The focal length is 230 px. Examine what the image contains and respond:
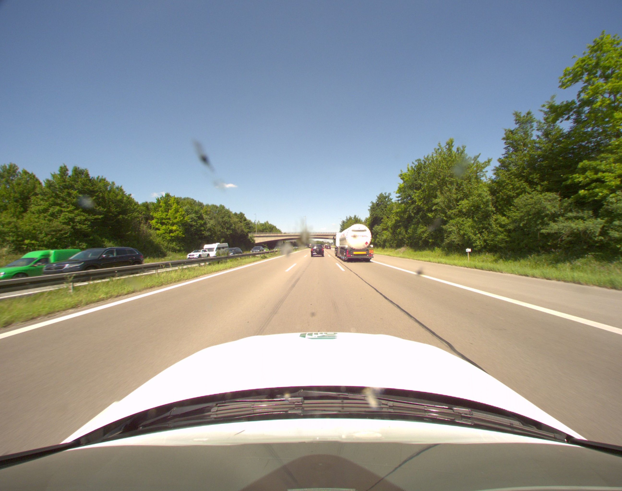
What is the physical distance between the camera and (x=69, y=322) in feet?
15.8

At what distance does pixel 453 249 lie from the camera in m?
24.3

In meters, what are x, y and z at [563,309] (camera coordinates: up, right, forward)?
(-1.46, 5.66, 5.30)

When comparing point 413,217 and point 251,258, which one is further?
point 413,217

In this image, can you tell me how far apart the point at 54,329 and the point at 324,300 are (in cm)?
558

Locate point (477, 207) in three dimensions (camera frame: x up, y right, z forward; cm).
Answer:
(337, 1497, 2151)

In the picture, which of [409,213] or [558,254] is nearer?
[558,254]

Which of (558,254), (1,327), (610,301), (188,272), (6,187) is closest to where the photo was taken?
(1,327)

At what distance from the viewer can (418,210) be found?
3796cm

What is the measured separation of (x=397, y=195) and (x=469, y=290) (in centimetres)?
3431

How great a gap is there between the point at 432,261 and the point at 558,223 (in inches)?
350

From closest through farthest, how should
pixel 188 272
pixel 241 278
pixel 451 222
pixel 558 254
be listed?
pixel 241 278 < pixel 188 272 < pixel 558 254 < pixel 451 222

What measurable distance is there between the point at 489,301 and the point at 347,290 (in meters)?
3.87

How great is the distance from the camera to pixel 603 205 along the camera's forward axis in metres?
10.9

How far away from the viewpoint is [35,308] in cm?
541

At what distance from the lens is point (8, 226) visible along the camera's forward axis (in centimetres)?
2413

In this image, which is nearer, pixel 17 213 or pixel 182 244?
pixel 17 213

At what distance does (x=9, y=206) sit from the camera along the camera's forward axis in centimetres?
2919

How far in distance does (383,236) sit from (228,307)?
47.2 meters

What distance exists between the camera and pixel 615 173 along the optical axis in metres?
11.1

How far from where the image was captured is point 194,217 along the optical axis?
54.2m

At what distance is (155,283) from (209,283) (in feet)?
6.61

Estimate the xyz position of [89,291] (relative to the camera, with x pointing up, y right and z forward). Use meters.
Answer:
(-1.44, -6.92, 7.15)
